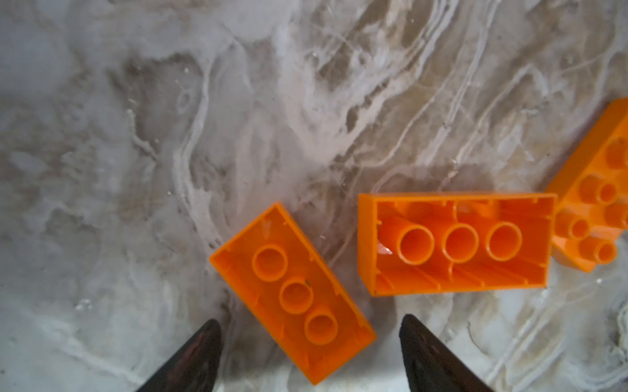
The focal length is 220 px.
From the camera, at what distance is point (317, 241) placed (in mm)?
95

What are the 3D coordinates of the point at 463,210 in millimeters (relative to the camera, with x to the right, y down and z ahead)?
(56, 2, 80)

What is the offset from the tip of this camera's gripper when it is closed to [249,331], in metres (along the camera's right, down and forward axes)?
(-0.026, 0.002, 0.004)

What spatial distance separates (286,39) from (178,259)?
0.308 ft

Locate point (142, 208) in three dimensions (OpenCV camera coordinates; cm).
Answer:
(-6.8, 0.1, 8.9)

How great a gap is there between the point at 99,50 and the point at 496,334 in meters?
0.20

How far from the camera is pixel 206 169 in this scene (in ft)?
0.29

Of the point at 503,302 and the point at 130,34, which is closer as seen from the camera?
the point at 130,34

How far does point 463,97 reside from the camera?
0.298ft

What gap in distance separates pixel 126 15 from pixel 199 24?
26 mm

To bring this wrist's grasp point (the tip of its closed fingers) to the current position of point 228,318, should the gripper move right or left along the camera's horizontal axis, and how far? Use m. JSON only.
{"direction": "left", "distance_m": 0.035}

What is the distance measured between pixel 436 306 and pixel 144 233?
0.13 meters

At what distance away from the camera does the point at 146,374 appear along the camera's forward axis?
0.10m

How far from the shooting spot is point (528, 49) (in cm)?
9.0

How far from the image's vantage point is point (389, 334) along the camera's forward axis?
10.3 cm

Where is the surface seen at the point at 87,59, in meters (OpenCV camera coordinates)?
(-0.083, -0.051, 0.082)

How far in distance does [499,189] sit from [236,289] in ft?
0.39

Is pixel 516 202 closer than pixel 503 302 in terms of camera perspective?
Yes

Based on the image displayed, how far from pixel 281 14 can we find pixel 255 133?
0.140 feet

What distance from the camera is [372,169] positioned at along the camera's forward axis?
0.09 m

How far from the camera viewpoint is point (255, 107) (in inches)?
3.42

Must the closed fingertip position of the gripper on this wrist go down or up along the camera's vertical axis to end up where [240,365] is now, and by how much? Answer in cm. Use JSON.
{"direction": "down", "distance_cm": 1.7}

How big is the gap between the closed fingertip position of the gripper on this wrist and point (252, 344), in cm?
2.7

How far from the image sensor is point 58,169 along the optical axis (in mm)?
86
